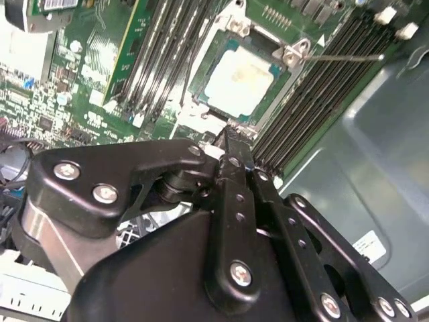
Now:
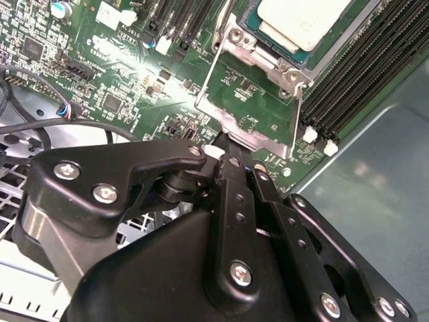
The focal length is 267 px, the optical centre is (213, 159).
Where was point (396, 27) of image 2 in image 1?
[313, 93]
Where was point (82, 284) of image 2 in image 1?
on the gripper
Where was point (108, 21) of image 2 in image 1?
[98, 102]
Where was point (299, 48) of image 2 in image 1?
[240, 114]
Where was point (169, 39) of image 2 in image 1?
[143, 115]
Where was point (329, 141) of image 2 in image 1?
[276, 177]
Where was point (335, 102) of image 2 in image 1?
[278, 146]
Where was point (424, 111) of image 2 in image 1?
[338, 156]
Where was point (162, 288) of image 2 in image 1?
on the gripper
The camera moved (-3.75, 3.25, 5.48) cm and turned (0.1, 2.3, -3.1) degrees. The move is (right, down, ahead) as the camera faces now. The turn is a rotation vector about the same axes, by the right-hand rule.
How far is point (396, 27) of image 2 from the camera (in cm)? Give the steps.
In image 1: (313, 93)
Lens distortion: small
With the camera's turn undone = (313, 93) rotated by (-0.1, -2.3, 3.1) degrees = (304, 100)
Disparity in x = 304 - 396 = -92 px
Pixels from centre = 304 - 213 = 91 px
Depth = (focal length × move right - pixels from centre × move ahead) / disparity = (267 × (-3.75) - 91 × 5.48) / (-92) = (-1001.25 - 498.68) / (-92) = -1499.93 / (-92) = 16.3 cm
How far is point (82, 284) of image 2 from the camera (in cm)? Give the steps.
In image 1: it moves with the camera, so can't triangulate
Estimated depth ≈ 5.2 cm
